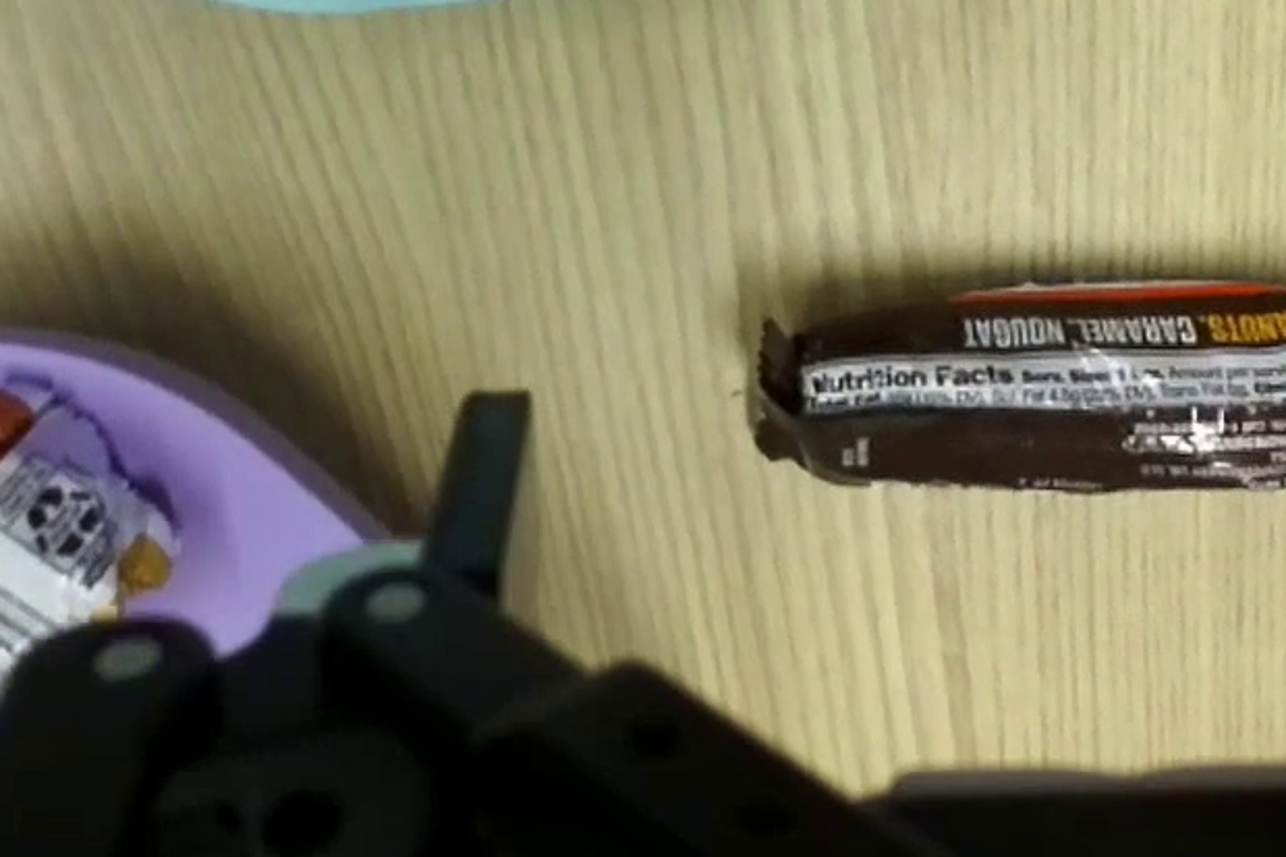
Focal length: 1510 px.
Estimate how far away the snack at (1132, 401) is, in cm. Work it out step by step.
True span ≈ 3.4 cm
Edges: (1130, 285), (1134, 488)
Span in the image = √((1134 − 1130)² + (488 − 285)²) = 203 px
Depth = focal length × true span ÷ span in the image = 1510 × 3.4 ÷ 203 = 25.3 cm
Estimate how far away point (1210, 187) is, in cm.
26.2
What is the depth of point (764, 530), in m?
0.287
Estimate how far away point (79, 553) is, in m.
0.258
